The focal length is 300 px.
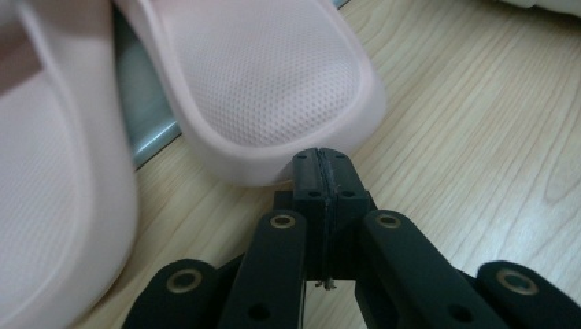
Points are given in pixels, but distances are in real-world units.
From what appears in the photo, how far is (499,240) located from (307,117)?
96mm

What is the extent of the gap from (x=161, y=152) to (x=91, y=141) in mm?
32

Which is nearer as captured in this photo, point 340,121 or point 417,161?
point 340,121

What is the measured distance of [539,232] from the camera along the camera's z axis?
12.3 centimetres

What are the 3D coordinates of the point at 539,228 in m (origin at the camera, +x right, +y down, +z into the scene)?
(0.105, 0.027, 0.124)

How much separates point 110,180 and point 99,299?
5.1 centimetres

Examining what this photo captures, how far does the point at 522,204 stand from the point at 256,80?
0.419 feet

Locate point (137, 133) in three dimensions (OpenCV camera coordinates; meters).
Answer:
(-0.082, -0.016, 0.160)

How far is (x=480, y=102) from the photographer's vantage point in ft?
0.490

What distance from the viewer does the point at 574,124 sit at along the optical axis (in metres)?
0.140

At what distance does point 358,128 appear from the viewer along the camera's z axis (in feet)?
0.365

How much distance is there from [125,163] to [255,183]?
7.1 centimetres

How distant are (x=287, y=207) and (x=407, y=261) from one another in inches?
1.51

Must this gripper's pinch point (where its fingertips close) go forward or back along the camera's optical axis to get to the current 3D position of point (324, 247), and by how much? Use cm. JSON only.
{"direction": "back", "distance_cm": 3.0}

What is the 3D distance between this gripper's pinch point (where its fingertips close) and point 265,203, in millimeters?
37

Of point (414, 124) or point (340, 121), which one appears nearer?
point (340, 121)

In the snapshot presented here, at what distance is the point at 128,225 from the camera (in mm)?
130

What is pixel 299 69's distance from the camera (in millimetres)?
129

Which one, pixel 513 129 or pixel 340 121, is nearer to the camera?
pixel 340 121

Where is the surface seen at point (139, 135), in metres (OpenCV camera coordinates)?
(-0.081, -0.016, 0.159)

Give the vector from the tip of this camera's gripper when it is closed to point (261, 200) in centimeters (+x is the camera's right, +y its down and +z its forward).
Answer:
(-2.4, 1.1, 2.7)

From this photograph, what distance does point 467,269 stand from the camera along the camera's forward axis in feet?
0.404

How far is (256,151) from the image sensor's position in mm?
121

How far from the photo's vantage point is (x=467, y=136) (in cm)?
14.3

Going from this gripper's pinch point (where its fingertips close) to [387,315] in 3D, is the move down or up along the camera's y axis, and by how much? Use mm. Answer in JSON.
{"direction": "down", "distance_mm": 26}
